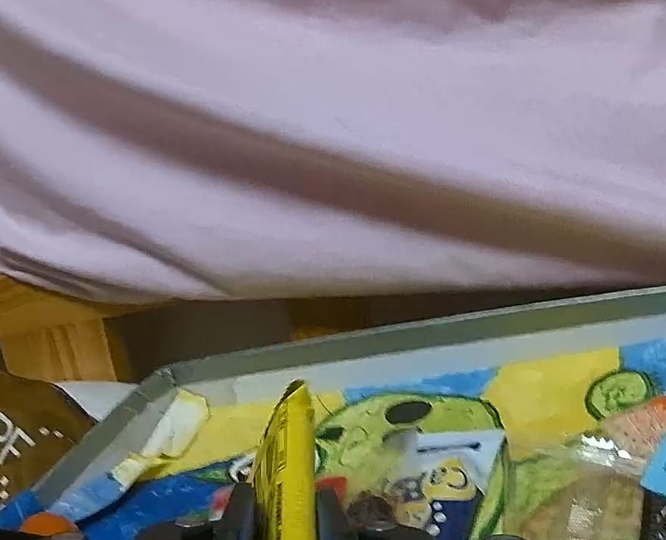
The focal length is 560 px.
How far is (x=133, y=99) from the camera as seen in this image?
1.079 feet

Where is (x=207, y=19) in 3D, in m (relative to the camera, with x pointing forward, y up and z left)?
(0.356, 0.175, 0.081)

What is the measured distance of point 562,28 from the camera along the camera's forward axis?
317mm

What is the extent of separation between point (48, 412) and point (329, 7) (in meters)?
0.317

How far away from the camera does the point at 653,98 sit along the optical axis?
0.283 m

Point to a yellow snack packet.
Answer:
(288, 526)

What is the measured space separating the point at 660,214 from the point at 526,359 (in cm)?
10.6

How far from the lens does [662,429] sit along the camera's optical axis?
158 mm

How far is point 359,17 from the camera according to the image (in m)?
0.347

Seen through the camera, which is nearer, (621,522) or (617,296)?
(621,522)

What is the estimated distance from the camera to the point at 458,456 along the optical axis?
8.40 inches

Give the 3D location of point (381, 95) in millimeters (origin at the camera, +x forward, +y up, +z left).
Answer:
(312, 100, -28)

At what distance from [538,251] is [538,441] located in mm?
102

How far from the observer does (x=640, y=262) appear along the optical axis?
0.865ft

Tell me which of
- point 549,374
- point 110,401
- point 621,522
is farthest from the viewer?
point 110,401

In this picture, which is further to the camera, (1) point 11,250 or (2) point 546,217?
(1) point 11,250

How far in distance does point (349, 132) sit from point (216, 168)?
8.8 centimetres

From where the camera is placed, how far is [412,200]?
0.291 metres
